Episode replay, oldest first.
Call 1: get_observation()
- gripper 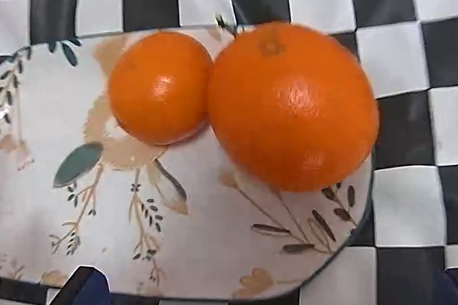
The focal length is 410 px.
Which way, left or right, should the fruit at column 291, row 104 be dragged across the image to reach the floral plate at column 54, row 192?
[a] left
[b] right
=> a
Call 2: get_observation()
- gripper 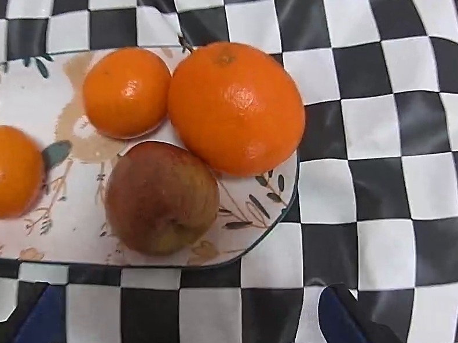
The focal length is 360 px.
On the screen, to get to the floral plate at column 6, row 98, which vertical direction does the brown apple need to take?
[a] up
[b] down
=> a
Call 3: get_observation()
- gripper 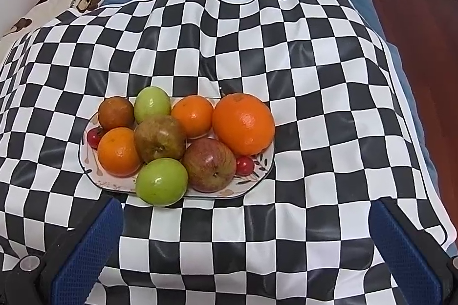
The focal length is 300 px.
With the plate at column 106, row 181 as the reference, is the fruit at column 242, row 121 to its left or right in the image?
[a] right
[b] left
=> a
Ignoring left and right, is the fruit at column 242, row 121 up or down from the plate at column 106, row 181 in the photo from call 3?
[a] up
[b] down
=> a
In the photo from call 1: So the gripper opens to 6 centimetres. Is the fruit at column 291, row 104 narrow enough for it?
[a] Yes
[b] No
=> b
